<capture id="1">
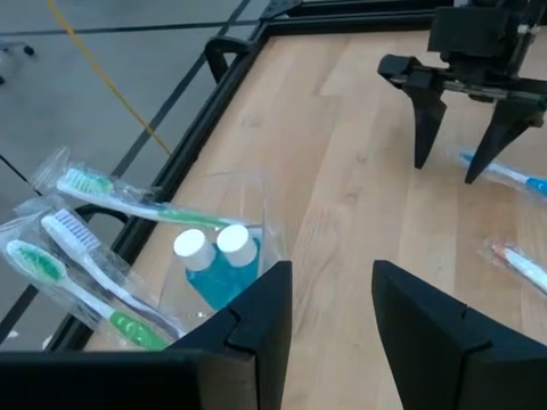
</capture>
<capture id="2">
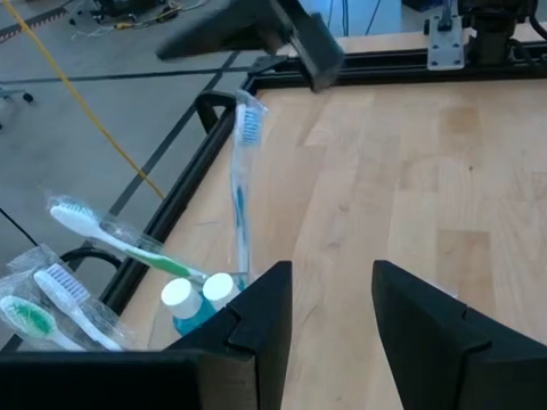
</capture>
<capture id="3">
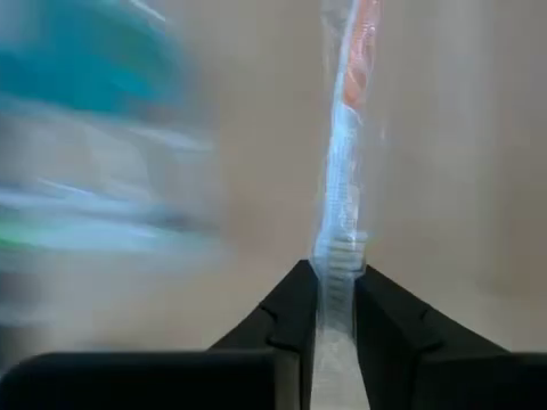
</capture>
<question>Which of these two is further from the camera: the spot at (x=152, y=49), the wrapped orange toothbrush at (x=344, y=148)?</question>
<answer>That's the spot at (x=152, y=49).</answer>
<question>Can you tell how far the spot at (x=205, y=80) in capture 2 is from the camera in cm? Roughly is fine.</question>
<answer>Estimated at 265 cm.</answer>
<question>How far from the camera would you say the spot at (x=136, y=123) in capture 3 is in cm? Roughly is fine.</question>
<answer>I'd say 20 cm.</answer>
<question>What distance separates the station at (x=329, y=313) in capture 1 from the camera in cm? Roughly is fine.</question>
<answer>The camera is 29 cm from the station at (x=329, y=313) in capture 1.</answer>
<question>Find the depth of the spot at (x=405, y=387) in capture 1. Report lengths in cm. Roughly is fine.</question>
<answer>Roughly 8 cm.</answer>
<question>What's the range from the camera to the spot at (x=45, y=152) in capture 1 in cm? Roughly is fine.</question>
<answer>211 cm or so.</answer>
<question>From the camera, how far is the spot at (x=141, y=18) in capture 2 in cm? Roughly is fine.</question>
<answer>The camera is 397 cm from the spot at (x=141, y=18) in capture 2.</answer>
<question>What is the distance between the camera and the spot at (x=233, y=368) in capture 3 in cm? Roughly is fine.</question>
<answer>Estimated at 4 cm.</answer>
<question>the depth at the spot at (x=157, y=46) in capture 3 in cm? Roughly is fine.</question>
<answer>Approximately 19 cm.</answer>
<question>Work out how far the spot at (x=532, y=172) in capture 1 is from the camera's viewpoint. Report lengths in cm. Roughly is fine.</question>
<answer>It's roughly 33 cm from the lens.</answer>
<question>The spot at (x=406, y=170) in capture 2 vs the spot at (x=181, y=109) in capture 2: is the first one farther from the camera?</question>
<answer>No.</answer>
